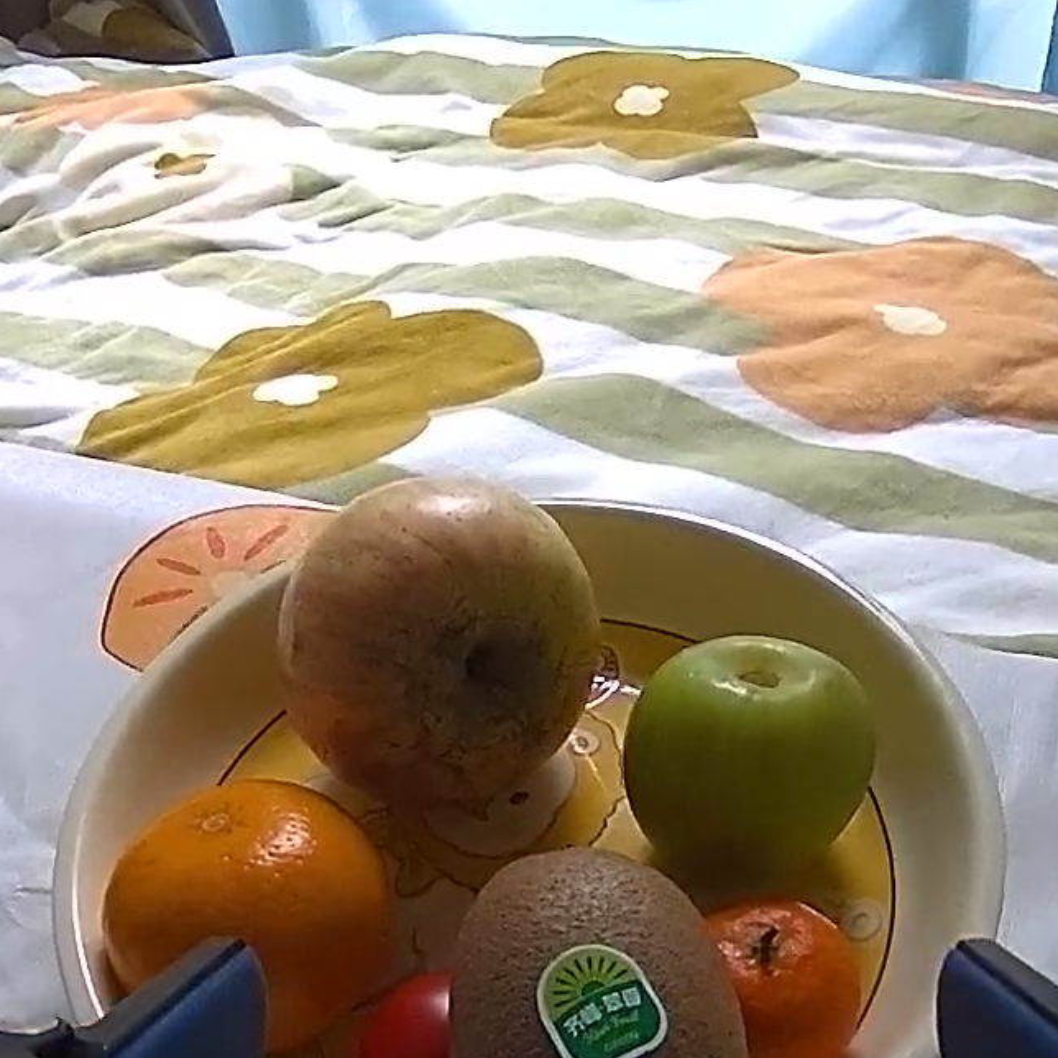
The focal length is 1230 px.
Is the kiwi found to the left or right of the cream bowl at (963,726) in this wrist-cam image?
left
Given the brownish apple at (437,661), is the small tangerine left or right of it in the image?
right
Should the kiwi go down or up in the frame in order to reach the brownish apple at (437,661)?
up
